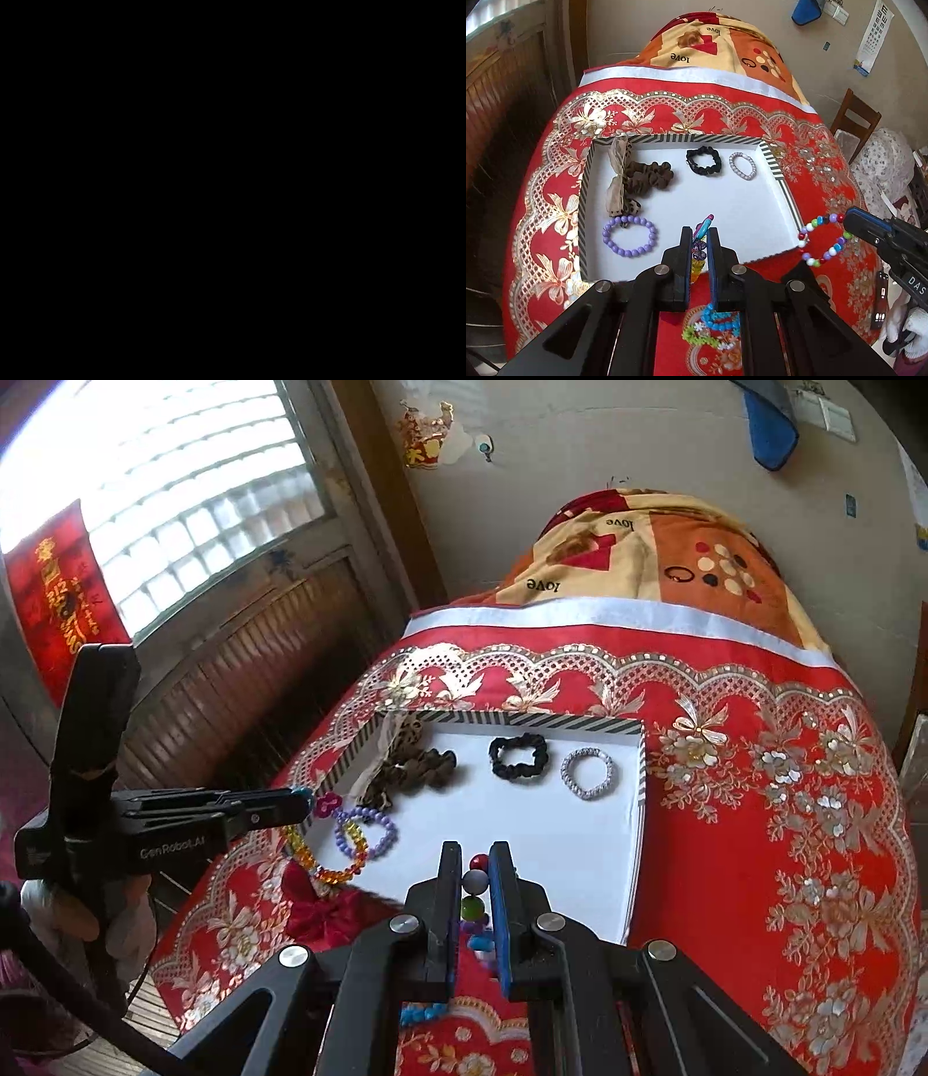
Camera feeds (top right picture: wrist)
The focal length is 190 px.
(1) What's the distance between the wooden chair seen at x=854, y=122 and the bow seen at x=615, y=195?
(A) 45.4 cm
(B) 74.4 cm
(C) 121.9 cm
(D) 199.7 cm
Solution: C
(2) Distance between the black scrunchie seen at x=703, y=160 and the spot at pixel x=614, y=229 please
(A) 28.4 cm
(B) 41.7 cm
(C) 61.2 cm
(D) 19.4 cm
Solution: D
(3) Do you think the bow seen at x=615, y=195 or the spot at pixel x=838, y=206 is closer to the camera?
(A) the spot at pixel x=838, y=206
(B) the bow seen at x=615, y=195
Solution: B
(4) How far does the wooden chair seen at x=854, y=122 lie from the point of view of this shot?
(A) 41.4 cm
(B) 77.0 cm
Solution: B
(5) Depth estimate for the spot at pixel x=621, y=247, please.
(A) 23.6 cm
(B) 14.0 cm
(C) 40.0 cm
Solution: A
(6) What's the distance from my viewpoint to the black scrunchie seen at x=703, y=160?
(A) 34.5 cm
(B) 17.9 cm
Solution: A
